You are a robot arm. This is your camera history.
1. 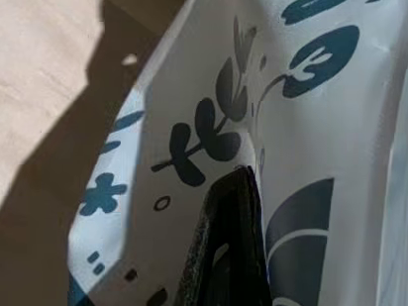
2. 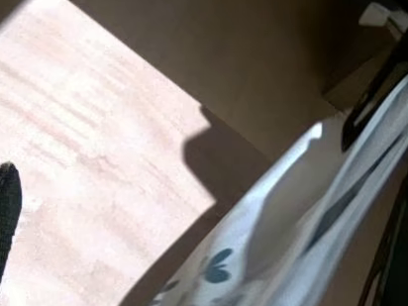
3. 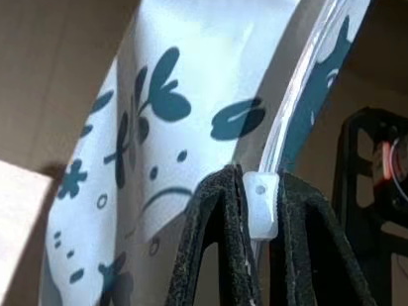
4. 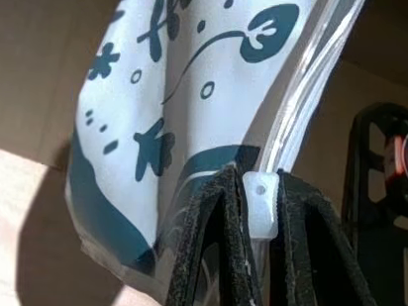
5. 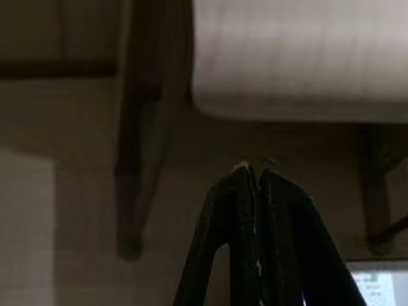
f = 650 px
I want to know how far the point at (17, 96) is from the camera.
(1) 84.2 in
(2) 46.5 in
2
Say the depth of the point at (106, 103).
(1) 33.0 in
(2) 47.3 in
2
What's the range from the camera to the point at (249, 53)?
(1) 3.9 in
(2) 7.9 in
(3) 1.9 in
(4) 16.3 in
4
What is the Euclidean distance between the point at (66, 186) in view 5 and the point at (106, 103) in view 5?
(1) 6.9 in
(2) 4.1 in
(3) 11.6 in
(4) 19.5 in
1
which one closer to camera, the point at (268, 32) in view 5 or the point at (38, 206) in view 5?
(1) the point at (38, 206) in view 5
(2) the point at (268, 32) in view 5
2
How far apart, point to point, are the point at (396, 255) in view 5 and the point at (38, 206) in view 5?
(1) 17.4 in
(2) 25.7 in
2
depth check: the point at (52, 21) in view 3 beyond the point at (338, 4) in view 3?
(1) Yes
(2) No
1
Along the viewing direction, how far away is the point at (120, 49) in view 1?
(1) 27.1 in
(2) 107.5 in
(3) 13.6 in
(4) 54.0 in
3
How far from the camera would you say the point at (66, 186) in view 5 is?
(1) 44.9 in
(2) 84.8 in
1
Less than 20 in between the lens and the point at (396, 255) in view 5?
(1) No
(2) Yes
1
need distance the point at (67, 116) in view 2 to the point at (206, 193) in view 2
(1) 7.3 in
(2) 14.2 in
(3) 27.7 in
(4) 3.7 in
4
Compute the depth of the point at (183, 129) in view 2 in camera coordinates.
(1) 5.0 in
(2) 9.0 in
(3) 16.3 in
3
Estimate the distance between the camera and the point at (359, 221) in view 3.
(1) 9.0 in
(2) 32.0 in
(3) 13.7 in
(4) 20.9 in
4
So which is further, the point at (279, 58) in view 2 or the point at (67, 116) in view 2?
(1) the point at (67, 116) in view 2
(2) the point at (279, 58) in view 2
2
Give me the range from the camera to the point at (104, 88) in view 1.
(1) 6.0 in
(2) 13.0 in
2
